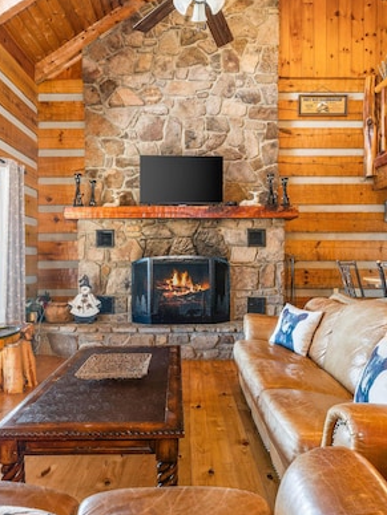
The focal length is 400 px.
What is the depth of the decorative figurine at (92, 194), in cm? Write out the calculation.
Endpoints: (92, 178), (92, 206)
True size ≈ 33.6 cm
Apparent size = 206 - 178 = 28 px
Distance = focal length * true size / apparent size = 400 * 33.6 / 28 = 480.0 cm
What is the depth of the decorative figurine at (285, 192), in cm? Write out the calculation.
Endpoints: (284, 176), (286, 207)
True size ≈ 36.7 cm
Apparent size = sqrt((286 - 284)^2 + (207 - 176)^2) = 31 px
Distance = focal length * true size / apparent size = 400 * 36.7 / 31 = 473.5 cm
